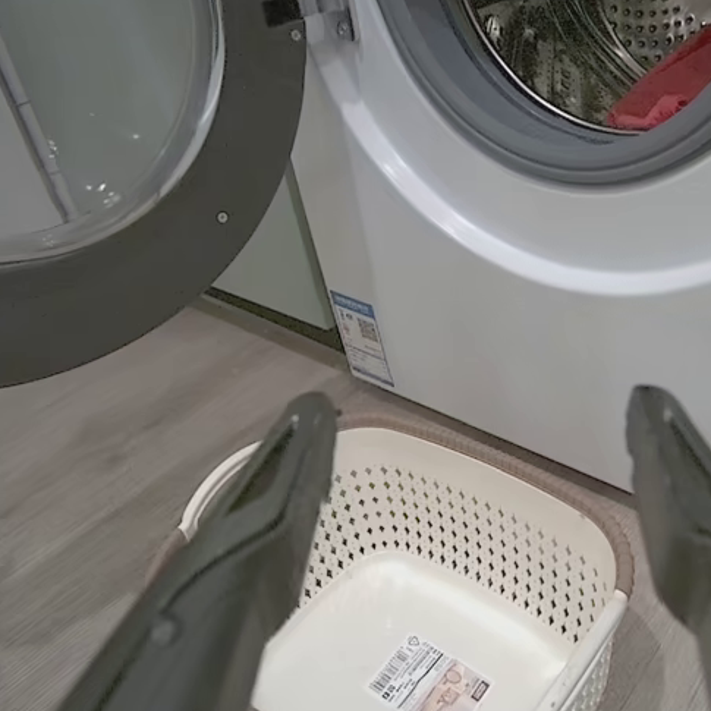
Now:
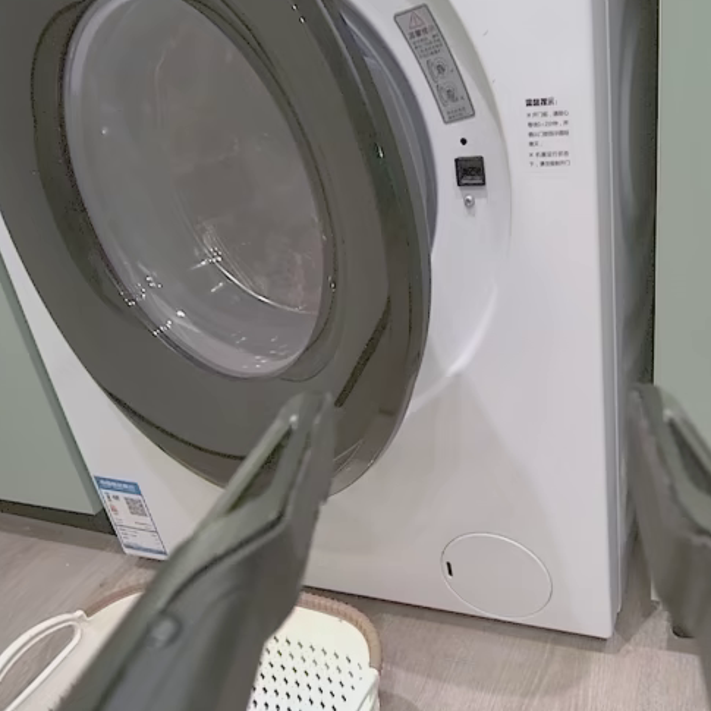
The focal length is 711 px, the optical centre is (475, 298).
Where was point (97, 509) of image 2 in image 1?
[330, 325]
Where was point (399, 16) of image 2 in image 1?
out of view
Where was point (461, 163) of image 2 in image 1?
out of view
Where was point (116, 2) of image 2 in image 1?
out of view
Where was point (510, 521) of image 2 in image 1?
out of view
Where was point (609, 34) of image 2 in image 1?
out of view
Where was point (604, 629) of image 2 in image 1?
out of view
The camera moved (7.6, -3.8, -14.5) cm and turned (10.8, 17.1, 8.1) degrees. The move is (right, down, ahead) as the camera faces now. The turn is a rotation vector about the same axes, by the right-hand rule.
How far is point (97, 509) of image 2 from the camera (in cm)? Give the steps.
Same point in image 1: (330, 325)
Lens distortion: small
Without the rotation = (330, 325) rotated by (-10.8, -17.1, -8.1) degrees = (95, 514)
Shift in y = 514 - 509 = 5 px, too small to triangulate
Depth by eye ≈ 87.1 cm
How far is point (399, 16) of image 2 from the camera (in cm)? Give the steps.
Same point in image 1: out of view, so can't triangulate
Depth by eye ≈ 50.8 cm
